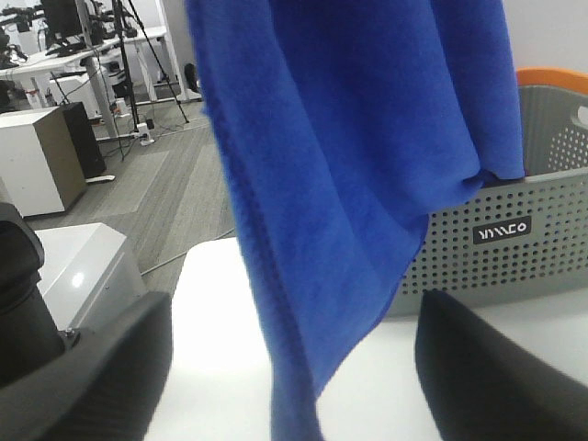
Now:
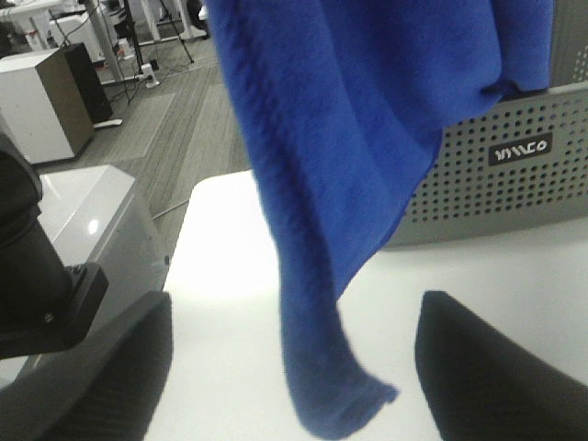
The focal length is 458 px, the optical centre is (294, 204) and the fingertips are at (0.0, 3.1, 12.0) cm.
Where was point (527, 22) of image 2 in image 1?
[501, 134]
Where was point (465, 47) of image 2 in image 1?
[447, 154]
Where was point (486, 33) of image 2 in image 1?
[464, 146]
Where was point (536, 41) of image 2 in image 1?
[509, 146]
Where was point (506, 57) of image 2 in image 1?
[484, 157]
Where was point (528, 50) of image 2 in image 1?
[504, 151]
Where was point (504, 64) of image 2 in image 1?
[482, 162]
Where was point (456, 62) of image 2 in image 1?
[438, 166]
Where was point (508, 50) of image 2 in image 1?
[485, 153]
